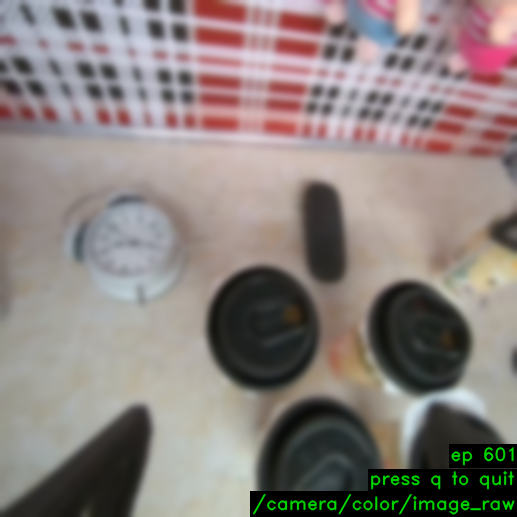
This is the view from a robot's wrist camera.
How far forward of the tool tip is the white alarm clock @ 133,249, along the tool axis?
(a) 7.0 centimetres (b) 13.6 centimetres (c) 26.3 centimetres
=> c
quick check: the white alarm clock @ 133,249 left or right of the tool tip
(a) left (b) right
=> a
